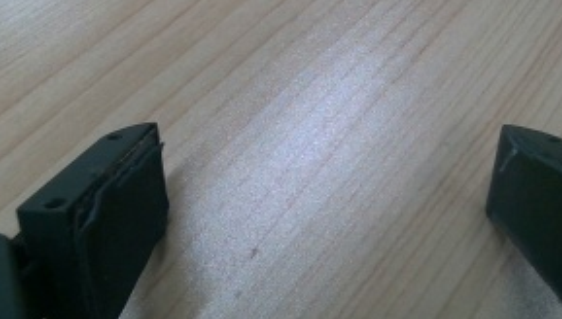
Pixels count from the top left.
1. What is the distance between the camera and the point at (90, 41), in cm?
Roughly 13 cm.
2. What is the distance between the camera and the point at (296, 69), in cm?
Roughly 12 cm.
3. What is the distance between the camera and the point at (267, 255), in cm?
Roughly 10 cm.
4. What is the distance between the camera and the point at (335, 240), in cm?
Roughly 10 cm.
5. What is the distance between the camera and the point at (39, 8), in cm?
Roughly 13 cm.
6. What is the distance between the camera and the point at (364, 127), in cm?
Roughly 11 cm.
